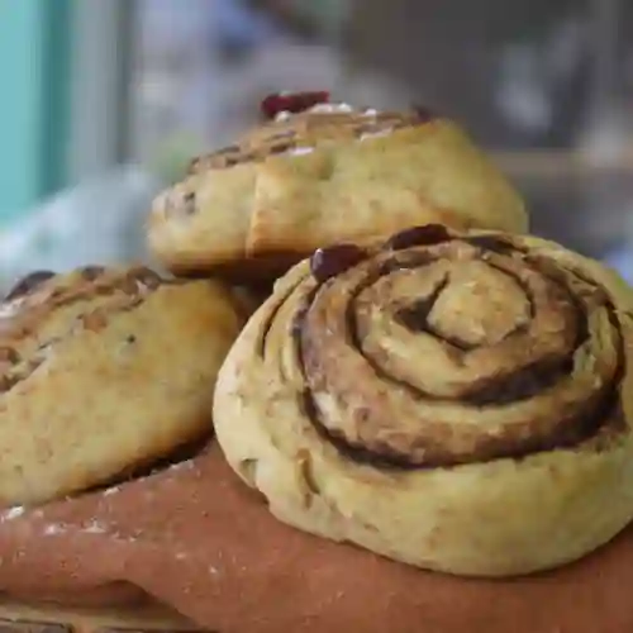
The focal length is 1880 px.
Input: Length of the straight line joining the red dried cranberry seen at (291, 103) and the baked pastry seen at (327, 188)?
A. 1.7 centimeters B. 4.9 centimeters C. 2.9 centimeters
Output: B.
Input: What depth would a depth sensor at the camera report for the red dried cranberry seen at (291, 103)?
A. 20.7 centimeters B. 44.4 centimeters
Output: B.
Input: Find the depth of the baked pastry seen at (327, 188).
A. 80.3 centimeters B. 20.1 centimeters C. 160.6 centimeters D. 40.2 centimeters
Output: D.
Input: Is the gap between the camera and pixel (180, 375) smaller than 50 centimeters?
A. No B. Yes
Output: B.
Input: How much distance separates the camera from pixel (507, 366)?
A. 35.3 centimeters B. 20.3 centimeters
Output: A.
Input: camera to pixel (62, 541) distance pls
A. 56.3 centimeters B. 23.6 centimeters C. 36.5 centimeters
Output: C.
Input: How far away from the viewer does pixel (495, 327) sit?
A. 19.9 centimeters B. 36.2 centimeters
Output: B.
